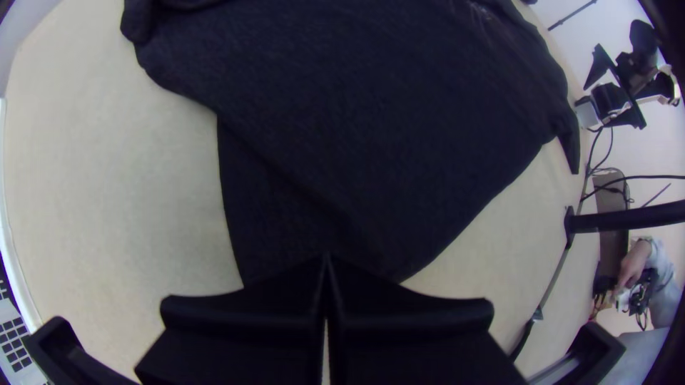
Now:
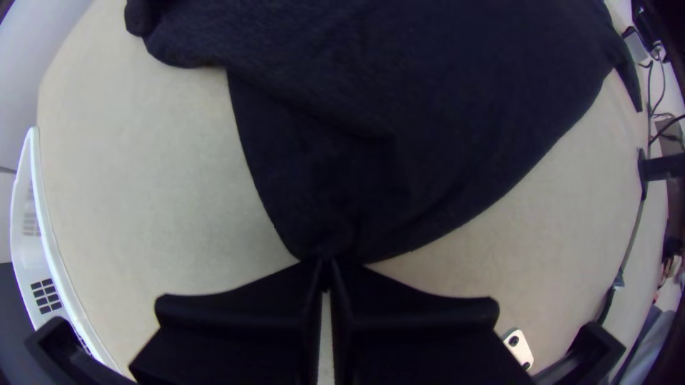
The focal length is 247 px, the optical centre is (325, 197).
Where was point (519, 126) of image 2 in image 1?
[449, 199]
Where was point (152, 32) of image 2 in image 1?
[147, 43]
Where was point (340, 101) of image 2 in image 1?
[310, 166]
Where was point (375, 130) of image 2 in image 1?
[334, 194]
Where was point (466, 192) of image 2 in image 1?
[397, 249]
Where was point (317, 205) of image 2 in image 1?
[281, 249]
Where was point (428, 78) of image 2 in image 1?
[383, 154]
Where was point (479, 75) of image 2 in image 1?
[425, 154]
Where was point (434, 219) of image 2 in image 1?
[370, 267]
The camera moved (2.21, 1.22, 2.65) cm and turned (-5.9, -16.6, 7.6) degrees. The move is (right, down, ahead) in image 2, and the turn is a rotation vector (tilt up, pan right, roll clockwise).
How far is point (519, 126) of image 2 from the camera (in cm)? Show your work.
Same point in image 1: (449, 199)
Lens distortion: too large to triangulate
Depth by eye ≈ 10.8 cm
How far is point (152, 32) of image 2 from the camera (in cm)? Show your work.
Same point in image 1: (147, 43)
Lens distortion: too large to triangulate
Depth by eye ≈ 12.6 cm
